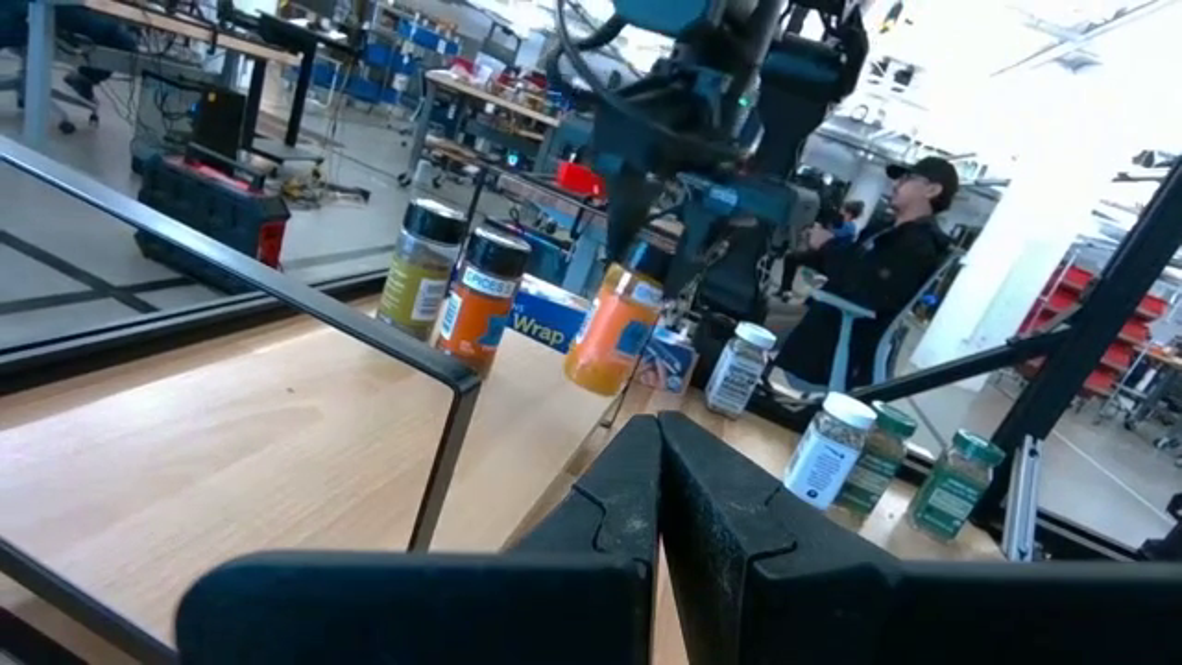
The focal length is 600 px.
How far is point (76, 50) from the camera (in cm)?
245.8
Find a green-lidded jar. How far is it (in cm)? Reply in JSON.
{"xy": [950, 492], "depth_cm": 59.5}
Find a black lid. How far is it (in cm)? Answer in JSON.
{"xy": [436, 222], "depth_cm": 43.2}
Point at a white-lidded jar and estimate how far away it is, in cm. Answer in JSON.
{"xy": [832, 444], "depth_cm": 52.7}
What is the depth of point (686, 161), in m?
0.350
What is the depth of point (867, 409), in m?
0.540
